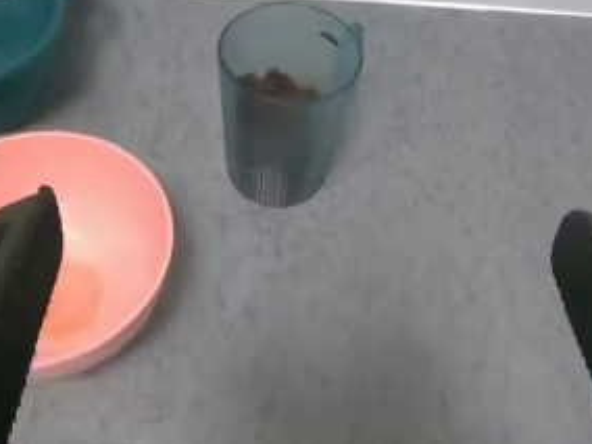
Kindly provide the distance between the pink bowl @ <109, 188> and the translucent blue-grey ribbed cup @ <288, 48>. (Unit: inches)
Roughly 5.6 in.
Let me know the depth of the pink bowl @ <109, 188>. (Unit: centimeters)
40.8 cm from the camera.
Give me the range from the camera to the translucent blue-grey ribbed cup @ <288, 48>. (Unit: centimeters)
Estimated at 42.8 cm.
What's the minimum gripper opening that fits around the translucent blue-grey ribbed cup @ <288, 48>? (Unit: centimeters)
About 7.3 cm across.
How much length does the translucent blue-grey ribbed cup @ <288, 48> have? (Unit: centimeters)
Looks like 12.6 cm.
